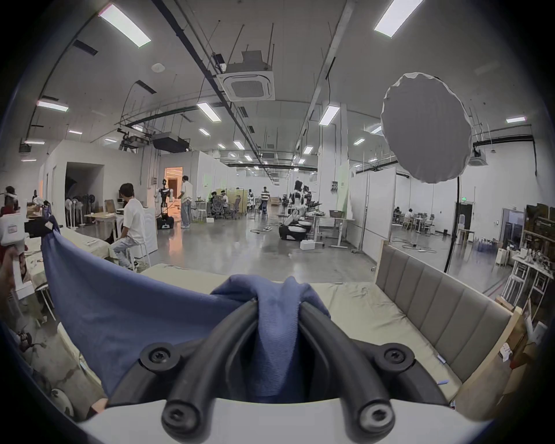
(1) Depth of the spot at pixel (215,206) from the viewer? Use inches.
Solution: 270.5 inches
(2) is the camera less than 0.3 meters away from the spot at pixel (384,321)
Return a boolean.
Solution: False
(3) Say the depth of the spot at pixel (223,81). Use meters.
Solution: 2.255 meters
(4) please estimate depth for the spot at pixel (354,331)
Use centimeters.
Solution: 68.4 centimeters
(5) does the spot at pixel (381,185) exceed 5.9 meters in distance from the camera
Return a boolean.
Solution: False
